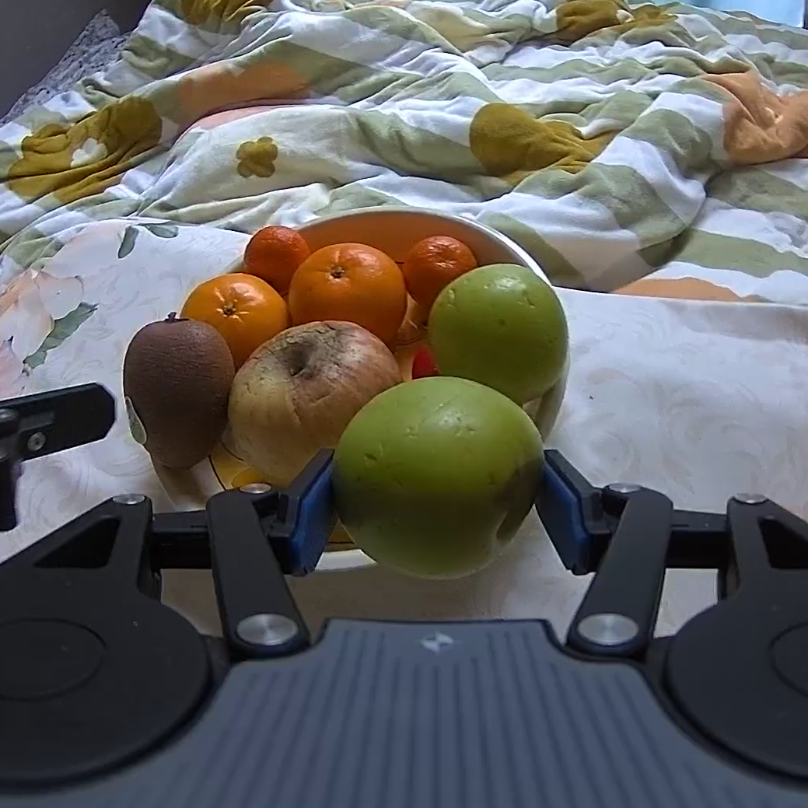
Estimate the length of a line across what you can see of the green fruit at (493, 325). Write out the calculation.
Real span ~ 5.4 cm
Edge pixels: (437, 296), (566, 364)
Span in pixels = sqrt((566 - 437)**2 + (364 - 296)**2) = 146 px
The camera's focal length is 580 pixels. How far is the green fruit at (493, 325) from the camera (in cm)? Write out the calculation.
Distance = focal length * real span / span in pixels = 580 * 5.4 / 146 = 21.5 cm
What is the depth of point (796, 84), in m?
0.705
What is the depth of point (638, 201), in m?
0.524
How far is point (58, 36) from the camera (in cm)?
109.0
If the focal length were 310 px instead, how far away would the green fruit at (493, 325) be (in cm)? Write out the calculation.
Distance = focal length * real span / span in pixels = 310 * 5.4 / 146 = 11.5 cm
